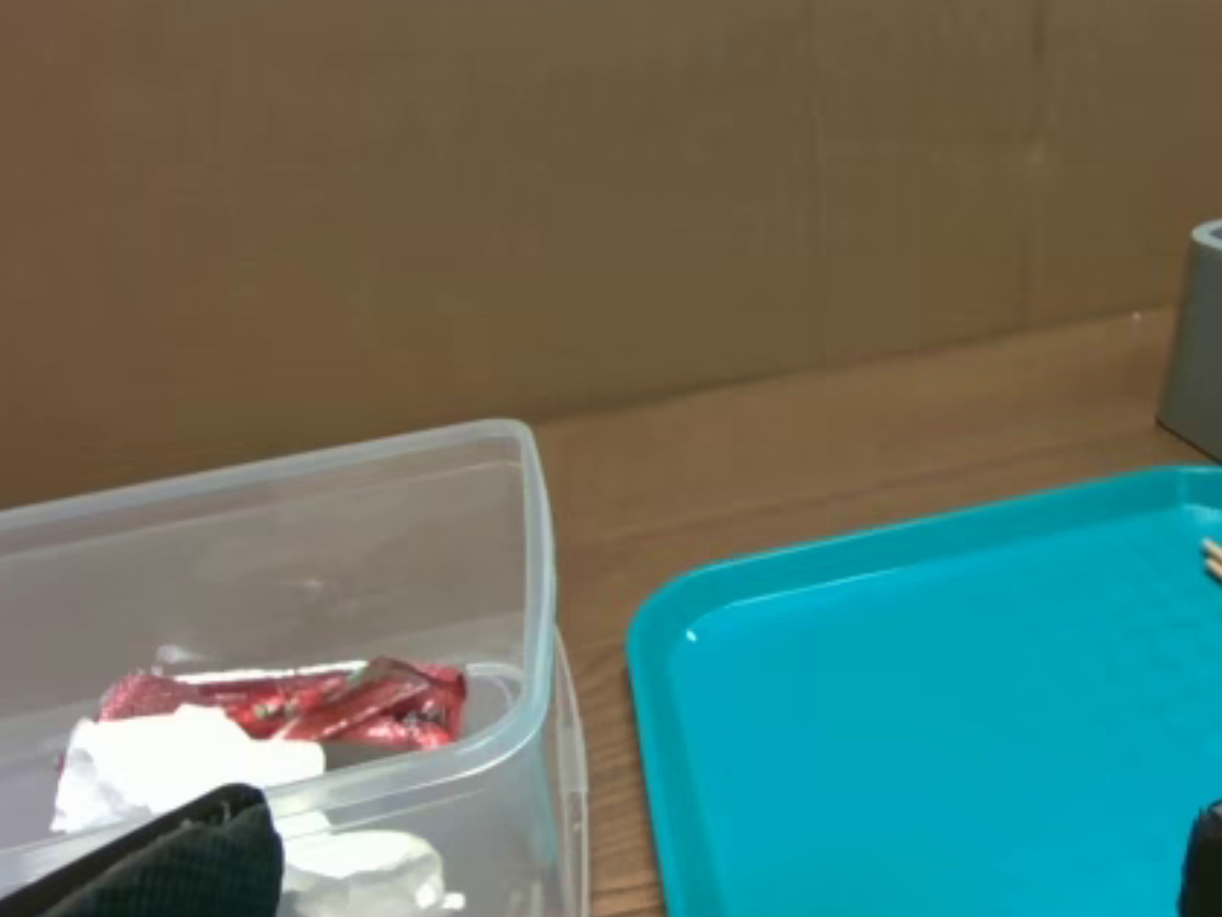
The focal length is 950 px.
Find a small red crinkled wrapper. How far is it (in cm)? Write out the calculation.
Location: (388, 703)
Endpoints: (117, 682), (460, 709)
Size in pixels = √((460 - 117)² + (709 - 682)²) = 344 px
Physical size ≈ 11.4 cm
Depth = focal length · physical size / size in pixels = 950 · 11.4 / 344 = 31.5 cm
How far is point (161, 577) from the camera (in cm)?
34.7
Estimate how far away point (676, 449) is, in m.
0.551
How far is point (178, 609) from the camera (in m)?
0.354
